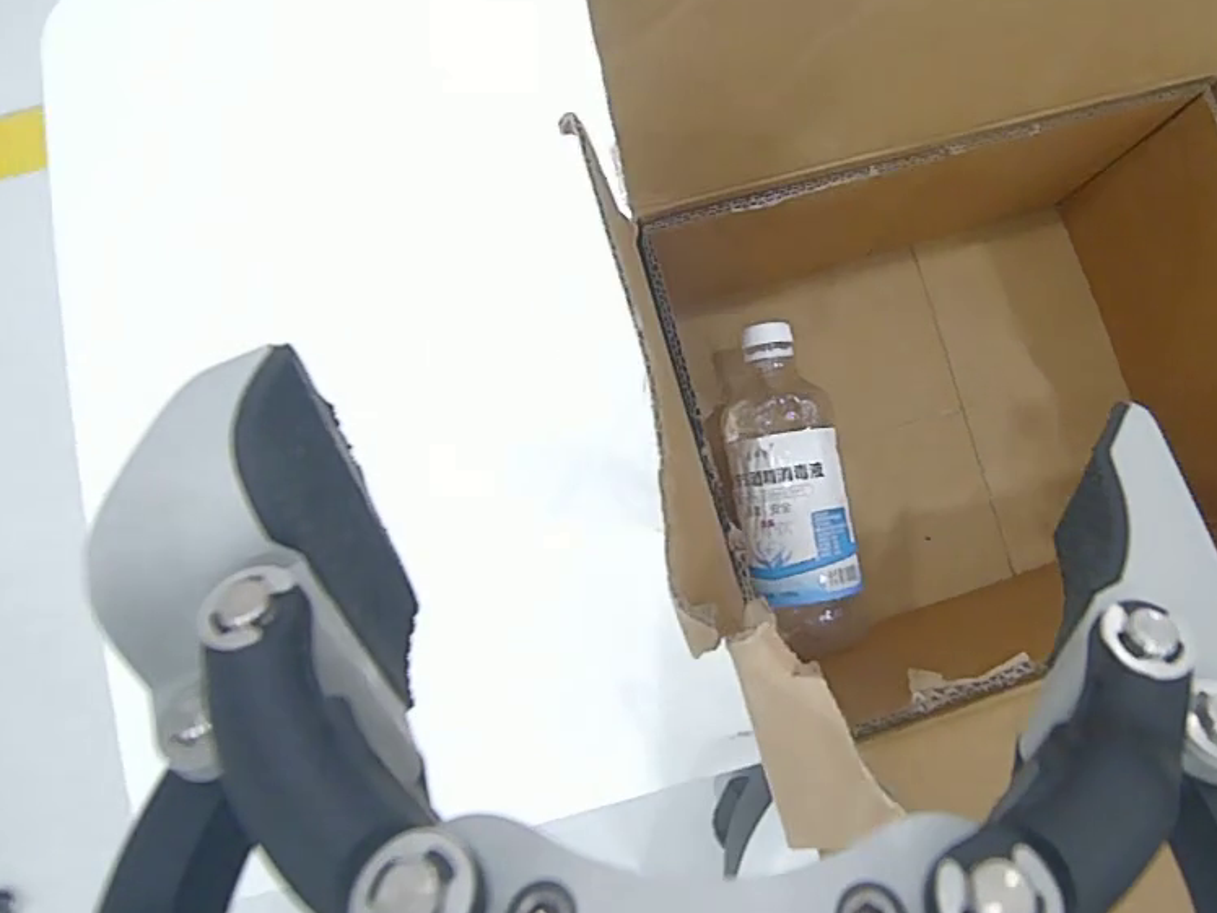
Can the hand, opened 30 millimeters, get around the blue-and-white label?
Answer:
no
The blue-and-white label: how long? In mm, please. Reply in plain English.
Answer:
About 90 millimeters, I think.
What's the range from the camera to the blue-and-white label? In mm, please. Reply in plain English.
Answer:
Looks like 417 millimeters.
